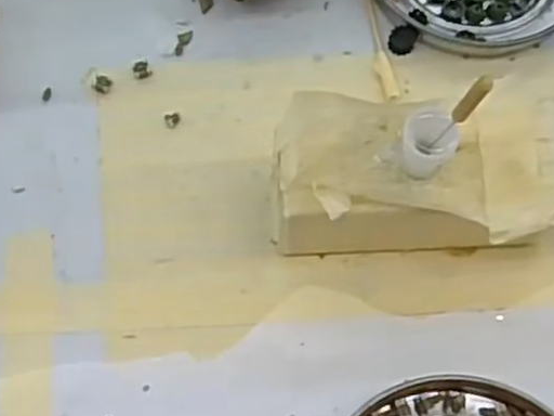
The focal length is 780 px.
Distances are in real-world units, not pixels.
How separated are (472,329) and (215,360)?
0.247 ft

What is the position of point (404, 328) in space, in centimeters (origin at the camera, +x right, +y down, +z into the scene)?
(3.7, 3.5, 22.9)

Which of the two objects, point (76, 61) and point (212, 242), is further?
point (76, 61)

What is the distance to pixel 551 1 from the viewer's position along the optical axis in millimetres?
272

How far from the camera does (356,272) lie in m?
0.235

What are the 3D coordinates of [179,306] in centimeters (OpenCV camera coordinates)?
(-2.9, 2.9, 23.3)

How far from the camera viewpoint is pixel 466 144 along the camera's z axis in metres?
0.216

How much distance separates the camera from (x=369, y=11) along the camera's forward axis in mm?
271

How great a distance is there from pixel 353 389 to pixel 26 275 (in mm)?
104

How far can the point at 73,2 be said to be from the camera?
0.276 meters

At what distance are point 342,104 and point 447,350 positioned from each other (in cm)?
7.7

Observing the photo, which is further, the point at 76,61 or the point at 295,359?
the point at 76,61

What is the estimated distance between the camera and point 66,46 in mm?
268

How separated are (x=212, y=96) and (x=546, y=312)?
0.125 m

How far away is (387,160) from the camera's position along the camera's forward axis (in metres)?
0.214

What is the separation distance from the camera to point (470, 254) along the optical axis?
0.776 ft

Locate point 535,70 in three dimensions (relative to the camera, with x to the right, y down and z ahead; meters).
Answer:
(0.086, -0.046, 0.260)

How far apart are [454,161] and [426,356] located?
5.7 cm

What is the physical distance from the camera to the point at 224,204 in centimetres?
24.4

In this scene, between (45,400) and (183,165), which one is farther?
(183,165)
